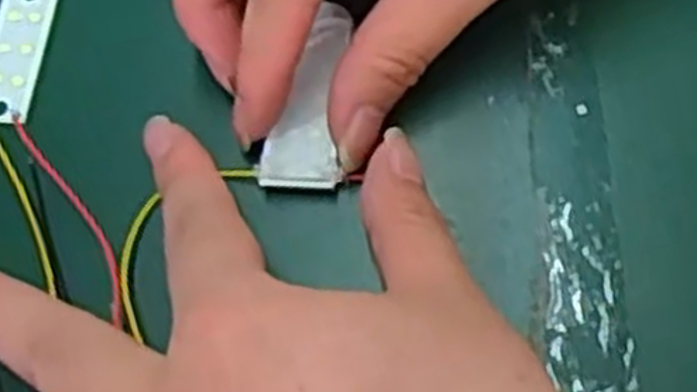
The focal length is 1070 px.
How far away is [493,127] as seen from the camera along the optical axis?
29.1 centimetres

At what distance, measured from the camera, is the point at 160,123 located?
29.9cm

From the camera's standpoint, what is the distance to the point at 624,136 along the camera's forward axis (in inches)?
11.18

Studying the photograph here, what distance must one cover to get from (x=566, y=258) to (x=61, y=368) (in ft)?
0.412

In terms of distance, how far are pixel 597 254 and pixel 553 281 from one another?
14 mm

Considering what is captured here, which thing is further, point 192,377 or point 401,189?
point 401,189

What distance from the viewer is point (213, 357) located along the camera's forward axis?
22.0 cm

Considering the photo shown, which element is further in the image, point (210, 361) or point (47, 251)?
point (47, 251)

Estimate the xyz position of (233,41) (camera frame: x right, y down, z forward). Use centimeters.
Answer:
(-3.0, -4.1, 29.3)

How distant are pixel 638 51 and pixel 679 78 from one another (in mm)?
14

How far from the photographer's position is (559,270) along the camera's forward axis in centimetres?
27.3

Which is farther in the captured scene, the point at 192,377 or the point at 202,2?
the point at 202,2

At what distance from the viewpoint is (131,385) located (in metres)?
0.239

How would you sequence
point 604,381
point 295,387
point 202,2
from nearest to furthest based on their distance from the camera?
point 295,387 < point 604,381 < point 202,2

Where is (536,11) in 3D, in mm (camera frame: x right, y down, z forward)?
(53, -52, 300)

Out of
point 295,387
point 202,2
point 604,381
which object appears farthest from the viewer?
point 202,2

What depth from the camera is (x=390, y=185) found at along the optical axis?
0.902 feet

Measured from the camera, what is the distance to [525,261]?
0.903ft

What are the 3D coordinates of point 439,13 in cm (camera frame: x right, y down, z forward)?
(2.3, -4.7, 27.4)

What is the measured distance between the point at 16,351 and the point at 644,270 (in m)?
0.155

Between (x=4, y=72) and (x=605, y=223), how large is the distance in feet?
0.573

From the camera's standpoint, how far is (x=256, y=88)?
281 mm
